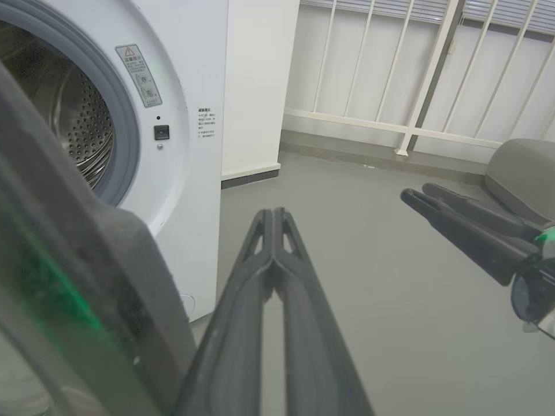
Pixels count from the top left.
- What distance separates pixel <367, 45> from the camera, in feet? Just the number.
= 5.4
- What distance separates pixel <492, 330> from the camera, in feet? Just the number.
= 2.6
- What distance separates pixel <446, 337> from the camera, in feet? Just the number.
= 2.5
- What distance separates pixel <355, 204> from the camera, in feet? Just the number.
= 4.4
